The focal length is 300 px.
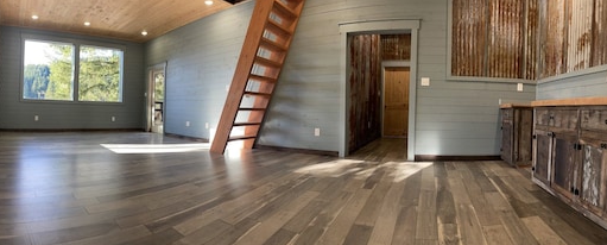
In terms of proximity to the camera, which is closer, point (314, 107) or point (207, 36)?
point (314, 107)

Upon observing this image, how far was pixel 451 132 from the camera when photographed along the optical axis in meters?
4.33

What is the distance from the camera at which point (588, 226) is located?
5.86 feet

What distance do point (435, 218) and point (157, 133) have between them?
8.47m

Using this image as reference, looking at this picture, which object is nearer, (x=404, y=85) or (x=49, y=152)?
(x=49, y=152)

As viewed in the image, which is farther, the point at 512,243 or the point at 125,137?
the point at 125,137

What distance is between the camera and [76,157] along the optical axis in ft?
13.5

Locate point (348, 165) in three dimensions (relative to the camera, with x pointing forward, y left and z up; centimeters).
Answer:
(387, -59, -56)

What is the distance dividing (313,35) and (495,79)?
2.85m

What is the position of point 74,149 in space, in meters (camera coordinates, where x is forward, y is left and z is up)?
(4.97, 3.61, -0.42)

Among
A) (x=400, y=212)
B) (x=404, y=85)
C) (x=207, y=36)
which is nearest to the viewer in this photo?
(x=400, y=212)

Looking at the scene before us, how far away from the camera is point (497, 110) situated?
169 inches

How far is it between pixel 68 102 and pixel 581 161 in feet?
35.7

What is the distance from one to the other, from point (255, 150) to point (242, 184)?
2547 mm

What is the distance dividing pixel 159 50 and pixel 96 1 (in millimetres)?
2549

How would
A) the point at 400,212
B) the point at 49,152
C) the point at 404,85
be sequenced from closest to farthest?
the point at 400,212
the point at 49,152
the point at 404,85

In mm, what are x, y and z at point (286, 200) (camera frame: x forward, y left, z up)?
(2292, 119, -588)

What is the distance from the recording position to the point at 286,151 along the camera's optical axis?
511 cm

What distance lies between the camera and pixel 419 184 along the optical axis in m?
2.84

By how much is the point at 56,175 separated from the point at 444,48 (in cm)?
487

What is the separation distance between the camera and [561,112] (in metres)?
2.35

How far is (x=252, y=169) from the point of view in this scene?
351cm

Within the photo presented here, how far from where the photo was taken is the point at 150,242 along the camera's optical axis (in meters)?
1.55
